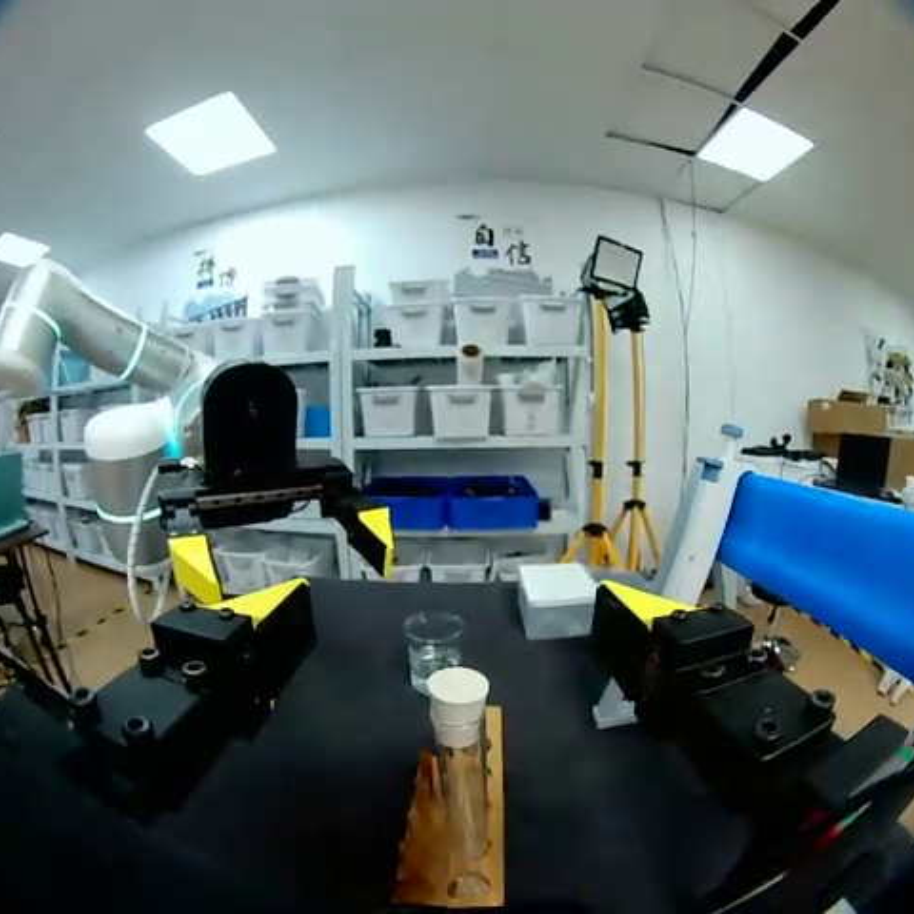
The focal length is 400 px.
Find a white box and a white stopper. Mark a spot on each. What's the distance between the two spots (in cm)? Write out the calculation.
White box: pixel (385, 404), depth ≈ 185.6 cm
White stopper: pixel (457, 734), depth ≈ 11.8 cm
Gap in the image plane ≈ 44.5 cm
Depth gap = 185.6 - 11.8 = 173.8 cm
Total distance = sqrt(gap in the image plane^2 + depth gap^2) = sqrt(44.5^2 + 173.8^2) = 179.4 cm
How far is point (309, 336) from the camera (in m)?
1.938
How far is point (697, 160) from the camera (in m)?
1.671
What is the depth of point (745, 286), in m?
2.233
